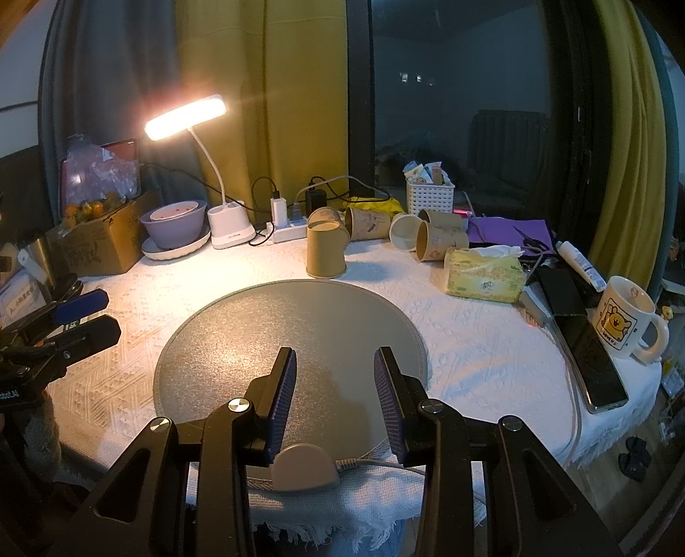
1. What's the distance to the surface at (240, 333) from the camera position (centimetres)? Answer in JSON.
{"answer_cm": 31.6}
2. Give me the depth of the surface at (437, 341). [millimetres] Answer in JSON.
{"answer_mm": 302}
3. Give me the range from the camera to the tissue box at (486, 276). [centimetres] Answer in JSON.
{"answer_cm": 34.7}
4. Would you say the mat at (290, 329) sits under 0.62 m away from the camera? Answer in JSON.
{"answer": true}
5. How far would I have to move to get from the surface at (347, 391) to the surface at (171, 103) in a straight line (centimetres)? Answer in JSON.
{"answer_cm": 64.3}
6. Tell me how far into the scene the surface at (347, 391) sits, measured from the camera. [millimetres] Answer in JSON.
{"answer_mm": 244}
